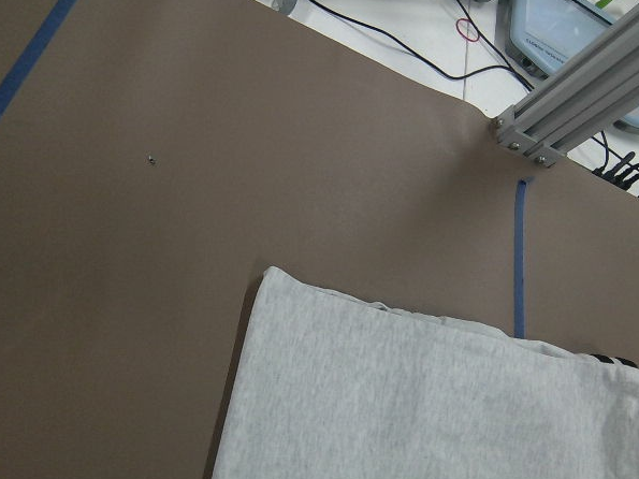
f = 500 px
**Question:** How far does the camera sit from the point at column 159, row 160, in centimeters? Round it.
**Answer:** 33 cm

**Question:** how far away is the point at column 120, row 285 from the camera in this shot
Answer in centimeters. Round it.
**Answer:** 29 cm

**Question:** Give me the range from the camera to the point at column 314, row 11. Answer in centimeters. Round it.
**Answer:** 61 cm

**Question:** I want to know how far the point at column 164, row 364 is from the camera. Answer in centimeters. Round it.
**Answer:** 28 cm

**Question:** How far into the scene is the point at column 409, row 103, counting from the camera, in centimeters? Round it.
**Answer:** 45 cm

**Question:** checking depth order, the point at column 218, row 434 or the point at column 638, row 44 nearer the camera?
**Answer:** The point at column 218, row 434

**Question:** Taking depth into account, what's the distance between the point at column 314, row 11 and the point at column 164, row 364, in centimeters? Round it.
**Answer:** 49 cm

